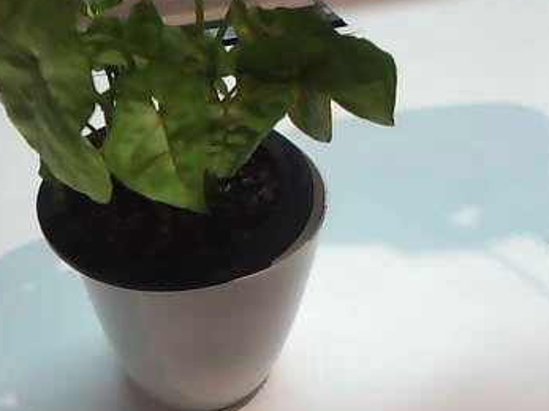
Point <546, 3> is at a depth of eighty-five centimetres.
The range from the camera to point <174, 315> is thirty-two centimetres.
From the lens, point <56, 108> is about twenty-one centimetres away.
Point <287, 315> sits thirty-seven centimetres from the camera.
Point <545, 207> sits fifty-six centimetres from the camera.
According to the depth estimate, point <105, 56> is twenty-seven centimetres from the camera.
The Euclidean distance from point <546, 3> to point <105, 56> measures seventy-one centimetres.
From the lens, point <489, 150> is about sixty-one centimetres away.
